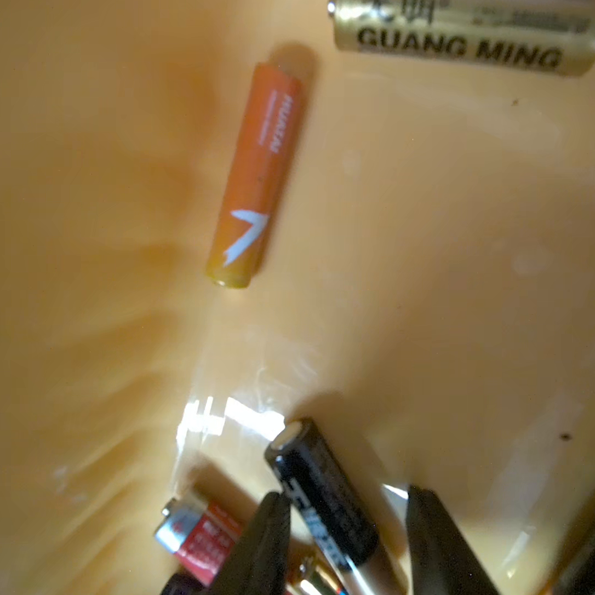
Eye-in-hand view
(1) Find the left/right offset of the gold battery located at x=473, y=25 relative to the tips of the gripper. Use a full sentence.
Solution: To be in line with the gold battery located at x=473, y=25, the fingertips should slide 2.2 centimeters right.
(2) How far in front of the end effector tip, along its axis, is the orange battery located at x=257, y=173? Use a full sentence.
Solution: The approach depth from the fingertips to the orange battery located at x=257, y=173 is about 1.6 centimeters.
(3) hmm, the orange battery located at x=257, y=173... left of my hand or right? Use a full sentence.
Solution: To bring the tool in line with the orange battery located at x=257, y=173, nudge it left.
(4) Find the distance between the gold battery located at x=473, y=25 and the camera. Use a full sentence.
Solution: The range from the camera to the gold battery located at x=473, y=25 is 6.4 centimeters.
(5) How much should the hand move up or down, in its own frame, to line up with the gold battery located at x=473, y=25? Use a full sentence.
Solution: For the arm to point straight at the gold battery located at x=473, y=25, its up/down shift in the gripper's own frame is 9.9 centimeters up.
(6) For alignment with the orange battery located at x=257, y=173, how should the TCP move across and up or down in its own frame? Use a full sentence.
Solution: It's 1.8 centimeters left and 7.6 centimeters up in the gripper's frame.
